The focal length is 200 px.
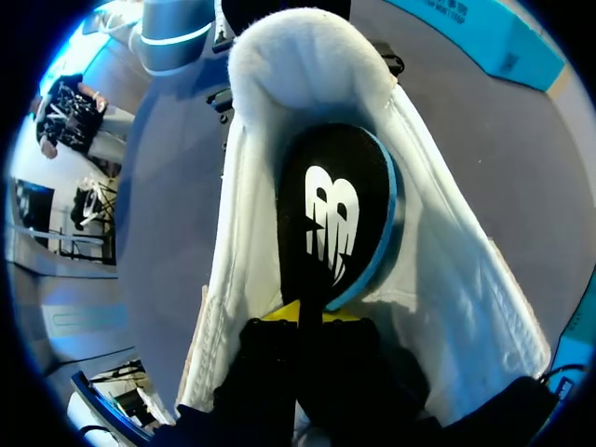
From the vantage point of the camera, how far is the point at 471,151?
0.12m

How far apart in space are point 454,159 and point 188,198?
256 millimetres

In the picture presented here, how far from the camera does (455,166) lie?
127mm

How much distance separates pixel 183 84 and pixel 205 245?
0.31m

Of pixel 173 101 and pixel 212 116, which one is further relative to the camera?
pixel 173 101

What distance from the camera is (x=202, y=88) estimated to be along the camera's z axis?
203mm

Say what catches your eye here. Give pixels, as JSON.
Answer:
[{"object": "black insole", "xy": [331, 214]}, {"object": "shoe", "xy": [438, 269]}]

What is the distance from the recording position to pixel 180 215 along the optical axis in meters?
0.17

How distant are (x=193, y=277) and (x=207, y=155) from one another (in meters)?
0.12

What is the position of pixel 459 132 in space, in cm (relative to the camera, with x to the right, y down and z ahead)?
(14.0, -9.1, 12.9)

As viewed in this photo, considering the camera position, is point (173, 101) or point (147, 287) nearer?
point (147, 287)

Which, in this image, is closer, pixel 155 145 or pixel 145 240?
pixel 145 240

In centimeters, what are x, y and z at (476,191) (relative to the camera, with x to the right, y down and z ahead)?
(14.1, -3.2, 12.1)

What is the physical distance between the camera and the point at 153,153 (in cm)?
20.4

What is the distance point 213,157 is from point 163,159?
10.2 cm

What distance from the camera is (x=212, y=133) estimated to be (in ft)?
0.59

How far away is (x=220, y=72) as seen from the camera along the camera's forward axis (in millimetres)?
203

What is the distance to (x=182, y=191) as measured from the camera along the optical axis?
0.18m
